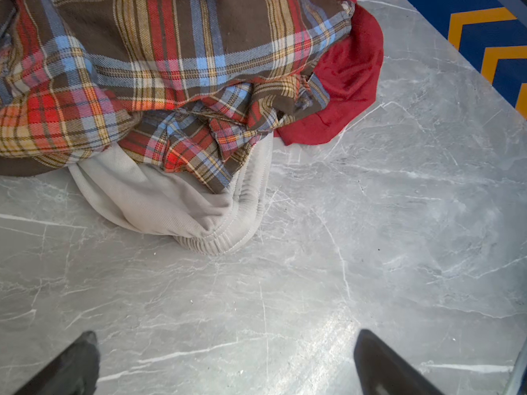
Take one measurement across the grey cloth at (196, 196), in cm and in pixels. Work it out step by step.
Actual size ≈ 17.3 cm
Opposite edges: (89, 204), (265, 192)
Size in the image = √((265 − 89)² + (204 − 192)²) = 176 px
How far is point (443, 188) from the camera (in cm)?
34.5
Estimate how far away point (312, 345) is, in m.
0.250
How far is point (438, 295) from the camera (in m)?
0.294
